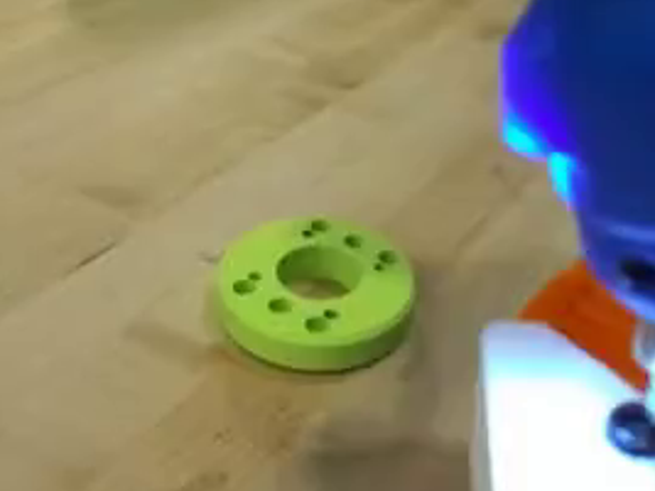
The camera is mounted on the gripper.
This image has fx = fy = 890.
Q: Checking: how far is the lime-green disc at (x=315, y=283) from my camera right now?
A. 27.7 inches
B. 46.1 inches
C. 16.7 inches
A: C
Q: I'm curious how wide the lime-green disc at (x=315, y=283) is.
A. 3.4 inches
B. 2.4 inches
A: A
